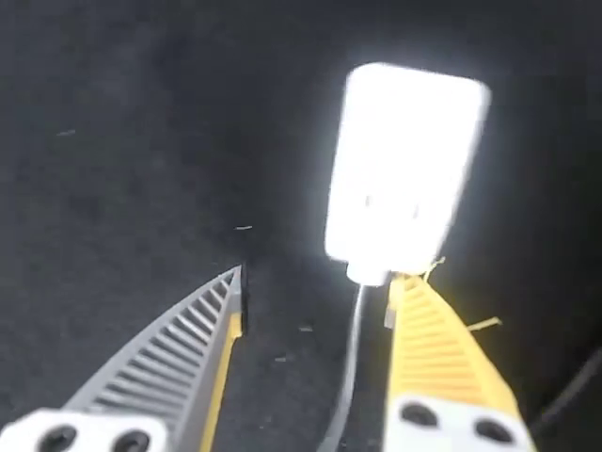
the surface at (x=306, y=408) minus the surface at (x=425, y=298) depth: 3.2 centimeters.
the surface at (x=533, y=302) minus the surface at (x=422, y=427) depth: 5.6 centimeters.
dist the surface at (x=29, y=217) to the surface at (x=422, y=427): 12.9 centimeters.
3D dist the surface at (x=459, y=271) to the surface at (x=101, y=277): 11.4 centimeters.
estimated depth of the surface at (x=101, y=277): 14.0 centimeters.
